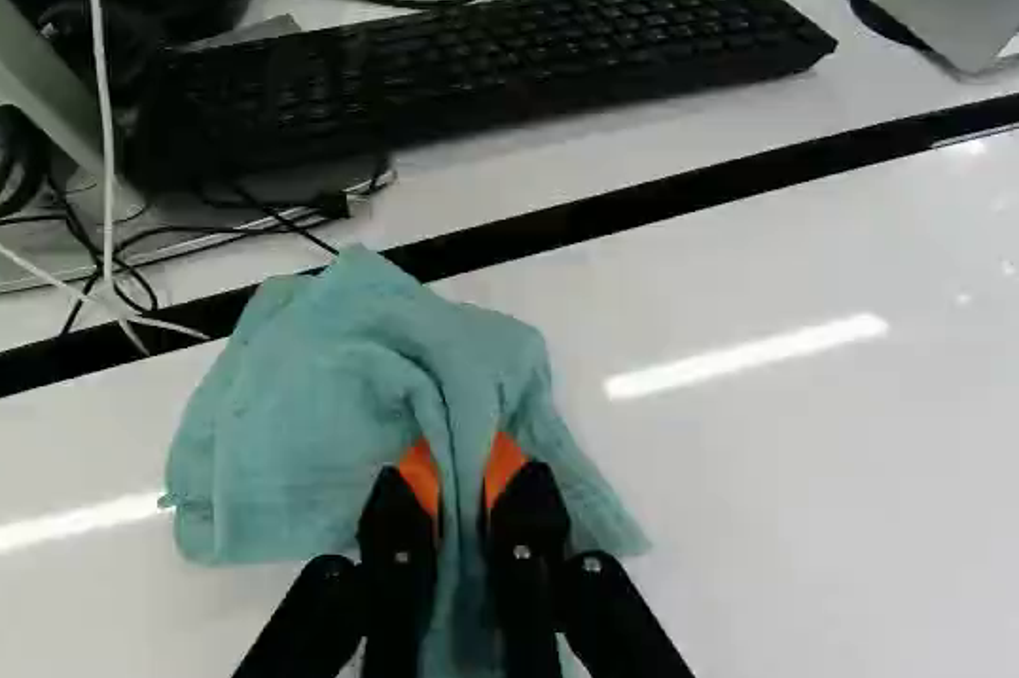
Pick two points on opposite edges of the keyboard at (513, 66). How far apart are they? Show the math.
Actual span ~ 42.9 cm
Opposite edges: (139, 125), (809, 20)
Span in the image = sqrt((809 - 139)**2 + (125 - 20)**2) = 678 px
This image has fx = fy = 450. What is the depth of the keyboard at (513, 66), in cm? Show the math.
Depth = focal length * actual span / span in the image = 450 * 42.9 / 678 = 28.5 cm
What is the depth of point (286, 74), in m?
0.288
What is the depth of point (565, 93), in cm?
27.6
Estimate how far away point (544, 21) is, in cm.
30.1
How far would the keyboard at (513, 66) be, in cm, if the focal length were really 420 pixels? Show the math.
Depth = focal length * actual span / span in the image = 420 * 42.9 / 678 = 26.6 cm
